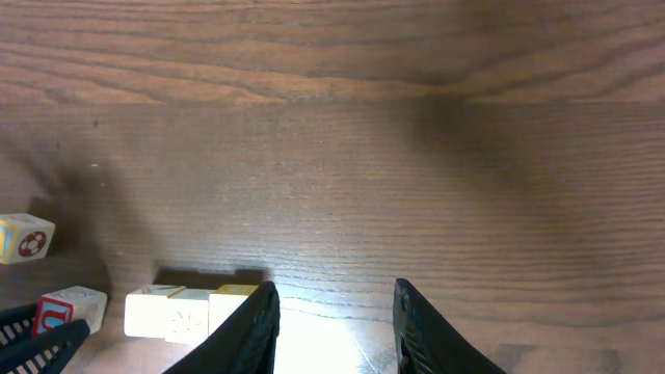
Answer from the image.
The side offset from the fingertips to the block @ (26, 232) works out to 23.1 centimetres left.
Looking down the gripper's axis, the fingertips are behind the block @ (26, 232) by 14.2 centimetres.
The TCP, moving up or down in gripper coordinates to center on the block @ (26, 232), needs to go 6.7 centimetres down.
